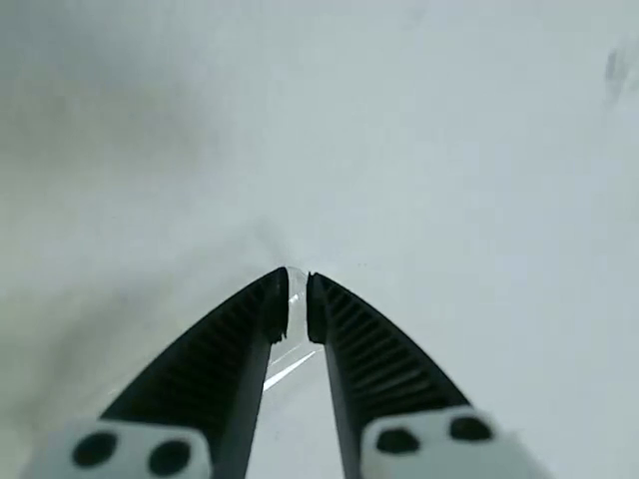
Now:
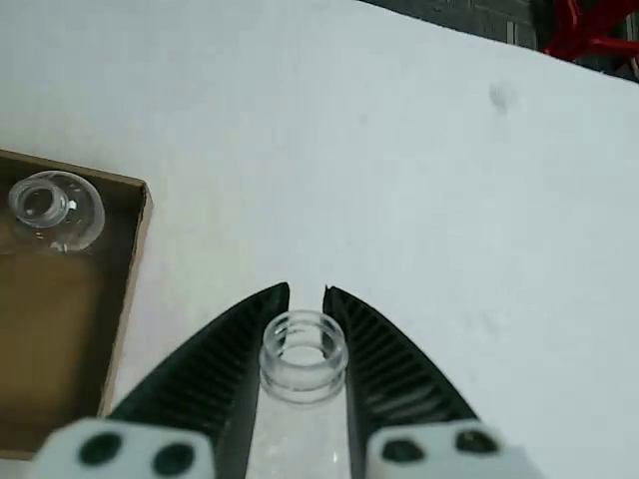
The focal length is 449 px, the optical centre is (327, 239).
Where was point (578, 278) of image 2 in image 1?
[591, 377]
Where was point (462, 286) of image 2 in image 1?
[452, 352]
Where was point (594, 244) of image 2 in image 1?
[625, 339]
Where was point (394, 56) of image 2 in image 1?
out of view
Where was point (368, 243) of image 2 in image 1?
[346, 254]
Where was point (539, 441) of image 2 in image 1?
out of view
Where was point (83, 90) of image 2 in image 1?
out of view
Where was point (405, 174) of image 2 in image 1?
[437, 165]
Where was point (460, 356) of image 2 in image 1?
hidden
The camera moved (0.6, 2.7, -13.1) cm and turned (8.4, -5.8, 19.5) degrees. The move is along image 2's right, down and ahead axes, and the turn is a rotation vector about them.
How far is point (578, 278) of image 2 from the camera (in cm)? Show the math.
Same point in image 1: (591, 377)
Lens distortion: small
With the camera's turn undone = (591, 377) rotated by (-8.4, 5.8, -19.5) degrees = (717, 346)
Disparity in x = 717 - 578 = 139 px
Pixels from centre = 717 - 327 = 390 px
Depth = (focal length * move right - pixels from centre * move ahead) / disparity = (449 * 0.6 - 390 * (-13.1)) / 139 = (269.4 - (-5109)) / 139 = 5378.4 / 139 = 38.7 cm
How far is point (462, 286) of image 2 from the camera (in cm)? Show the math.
Same point in image 1: (452, 352)
Lens distortion: small
With the camera's turn undone = (452, 352) rotated by (-8.4, 5.8, -19.5) degrees = (554, 368)
Disparity in x = 554 - 462 = 92 px
Pixels from centre = 554 - 327 = 227 px
Depth = (focal length * move right - pixels from centre * move ahead) / disparity = (449 * 0.6 - 227 * (-13.1)) / 92 = (269.4 - (-2973.7)) / 92 = 3243.1 / 92 = 35.3 cm
